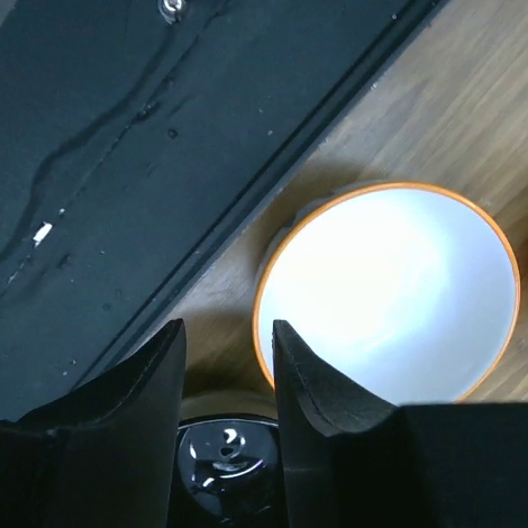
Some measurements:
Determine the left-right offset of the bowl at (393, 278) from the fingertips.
Right 79 millimetres
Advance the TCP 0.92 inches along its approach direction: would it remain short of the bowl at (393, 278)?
Yes
